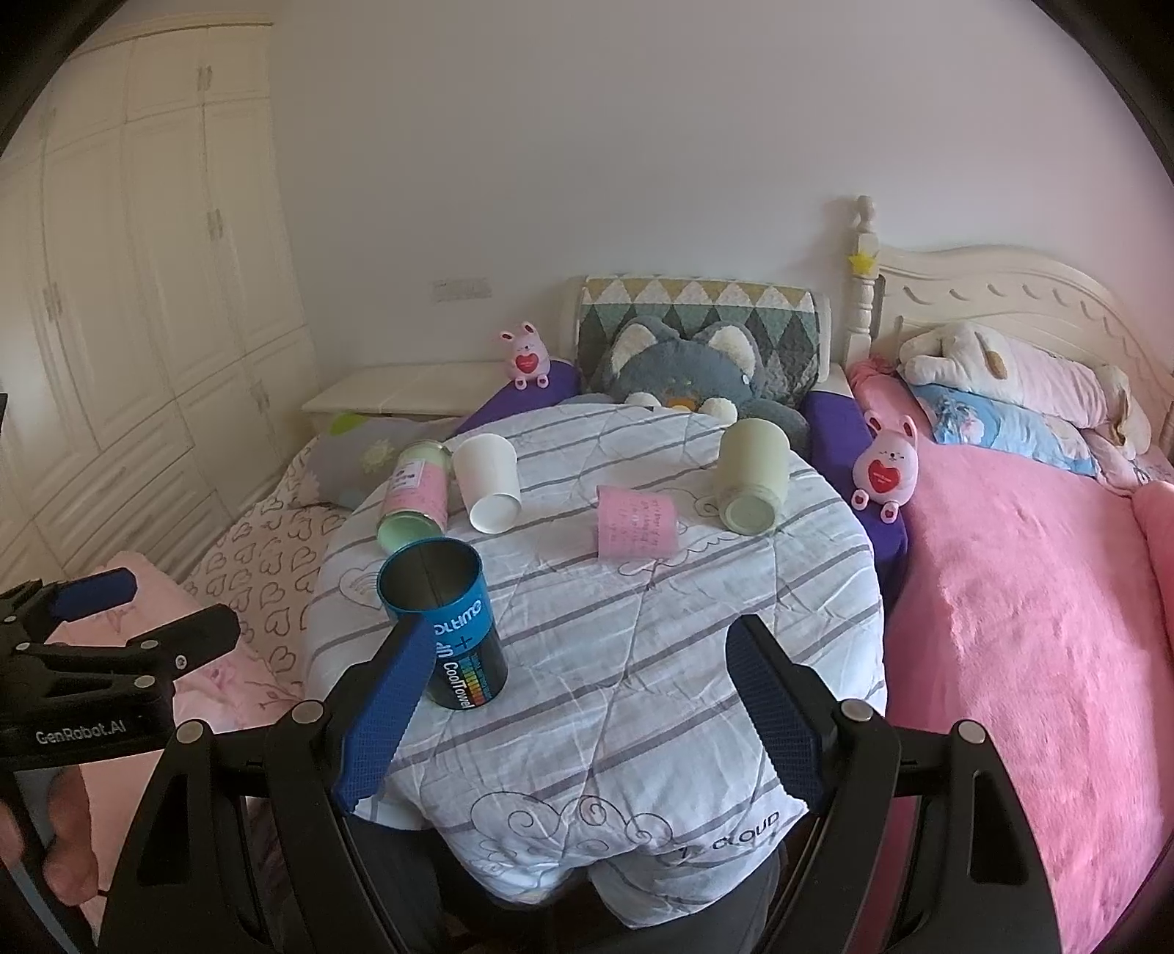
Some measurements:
- gripper opening for the white cup @ <486, 459>: 2 inches
- the sage green cup @ <752, 478> depth estimate: 15 inches
- the striped white cloth @ <617, 756>–the sage green cup @ <752, 478> distance: 10 inches
- lens-to-striped white cloth @ <617, 756> distance: 10 inches
